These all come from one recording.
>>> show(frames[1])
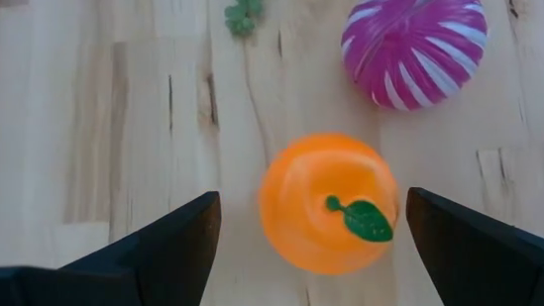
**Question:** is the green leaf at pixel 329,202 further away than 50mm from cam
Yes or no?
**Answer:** yes

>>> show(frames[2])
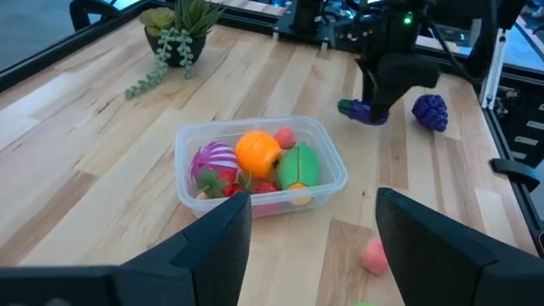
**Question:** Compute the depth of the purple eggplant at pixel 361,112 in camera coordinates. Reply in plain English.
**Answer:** Depth: 453mm.

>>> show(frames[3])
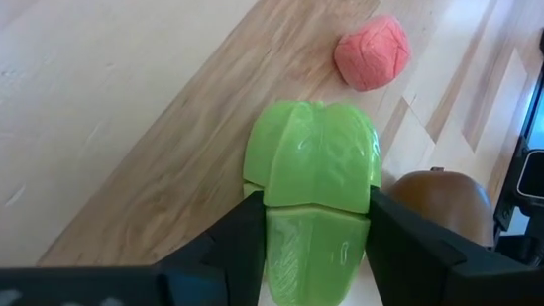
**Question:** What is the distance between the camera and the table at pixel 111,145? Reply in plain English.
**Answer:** Approximately 98mm.

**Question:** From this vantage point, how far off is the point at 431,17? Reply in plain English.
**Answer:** Close to 190mm.

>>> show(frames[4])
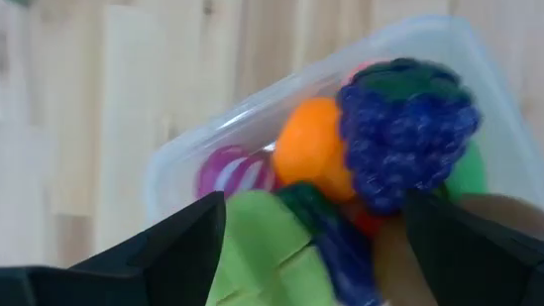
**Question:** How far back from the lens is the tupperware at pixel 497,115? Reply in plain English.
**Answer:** I'd say 178mm.

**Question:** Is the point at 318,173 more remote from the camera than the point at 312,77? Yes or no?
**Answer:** no

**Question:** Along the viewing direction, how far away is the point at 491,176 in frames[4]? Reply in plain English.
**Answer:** 181mm from the camera.

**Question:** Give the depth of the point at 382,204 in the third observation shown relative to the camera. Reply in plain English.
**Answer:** Estimated at 90mm.

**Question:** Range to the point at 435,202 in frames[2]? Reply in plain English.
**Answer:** 390mm.

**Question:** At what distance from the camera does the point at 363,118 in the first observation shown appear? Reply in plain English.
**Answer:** The camera is 153mm from the point at 363,118 in the first observation shown.

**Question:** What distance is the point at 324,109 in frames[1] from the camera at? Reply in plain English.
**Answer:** 155mm.

